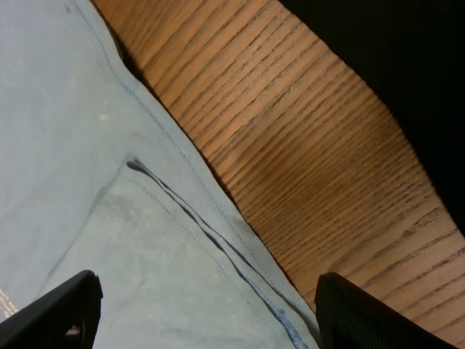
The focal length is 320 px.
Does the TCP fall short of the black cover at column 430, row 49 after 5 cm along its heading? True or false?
true
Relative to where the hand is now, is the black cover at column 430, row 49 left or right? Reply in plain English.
The lateral correction needed for the black cover at column 430, row 49 is to the right.
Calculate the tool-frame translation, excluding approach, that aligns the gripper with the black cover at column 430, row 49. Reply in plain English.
To line the gripper up with the black cover at column 430, row 49 in its own frame, it should move 9.8 cm to the right and 6.4 cm up.
